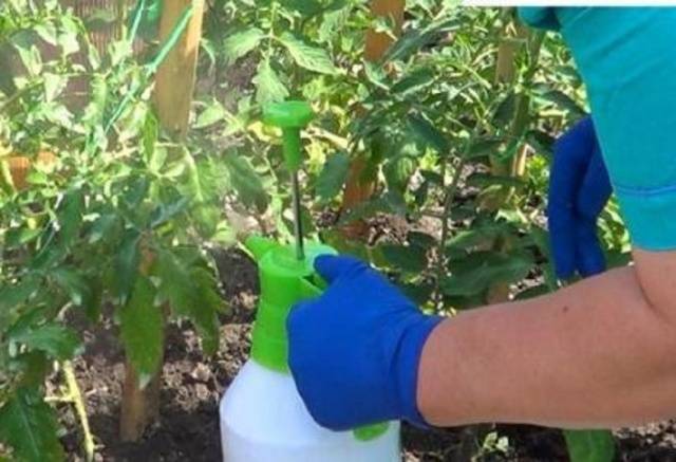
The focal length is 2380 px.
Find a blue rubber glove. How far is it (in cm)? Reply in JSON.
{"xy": [356, 347], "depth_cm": 162.0}
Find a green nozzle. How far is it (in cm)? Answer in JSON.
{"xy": [281, 301], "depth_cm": 168.5}
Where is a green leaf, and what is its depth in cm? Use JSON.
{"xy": [143, 331], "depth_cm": 202.6}
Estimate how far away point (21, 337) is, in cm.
190.3
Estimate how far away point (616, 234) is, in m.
2.16
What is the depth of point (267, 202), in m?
2.09
